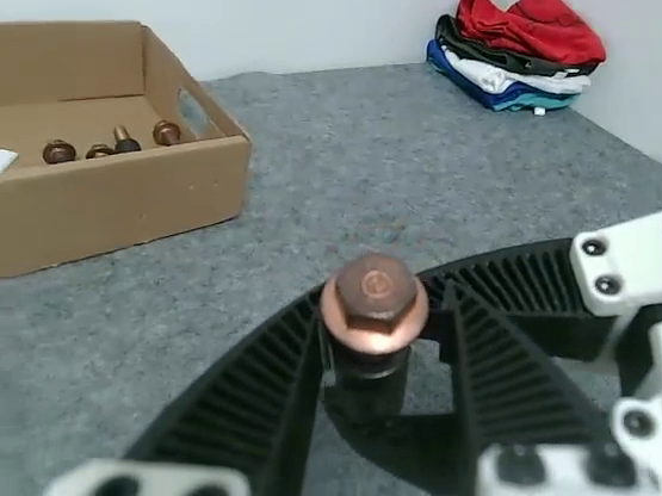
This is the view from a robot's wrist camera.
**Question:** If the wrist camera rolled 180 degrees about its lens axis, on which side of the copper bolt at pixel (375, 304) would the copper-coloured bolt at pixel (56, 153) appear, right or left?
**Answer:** right

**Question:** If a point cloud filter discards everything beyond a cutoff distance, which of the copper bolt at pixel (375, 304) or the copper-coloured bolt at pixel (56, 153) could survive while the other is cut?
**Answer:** the copper bolt

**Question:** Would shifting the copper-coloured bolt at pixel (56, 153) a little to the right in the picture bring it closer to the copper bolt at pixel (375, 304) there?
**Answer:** yes

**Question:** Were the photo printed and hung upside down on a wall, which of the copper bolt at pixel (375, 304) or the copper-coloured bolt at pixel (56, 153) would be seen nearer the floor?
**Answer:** the copper-coloured bolt

